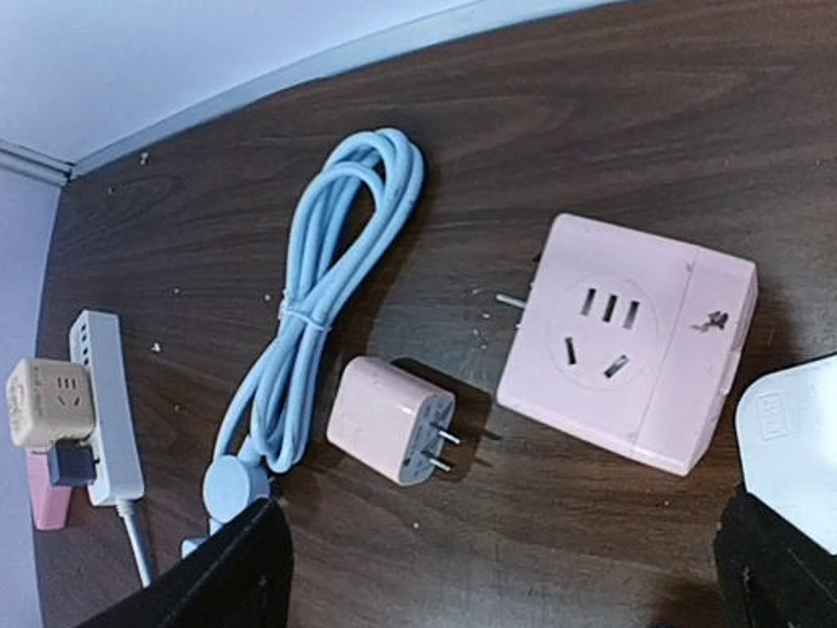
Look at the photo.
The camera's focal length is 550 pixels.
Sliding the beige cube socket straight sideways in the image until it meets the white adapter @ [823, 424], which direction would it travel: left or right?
right
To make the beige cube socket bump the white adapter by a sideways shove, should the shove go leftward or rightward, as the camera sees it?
rightward
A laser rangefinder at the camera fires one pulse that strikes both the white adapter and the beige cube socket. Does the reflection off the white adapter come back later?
no
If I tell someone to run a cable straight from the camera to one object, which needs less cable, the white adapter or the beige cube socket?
the white adapter
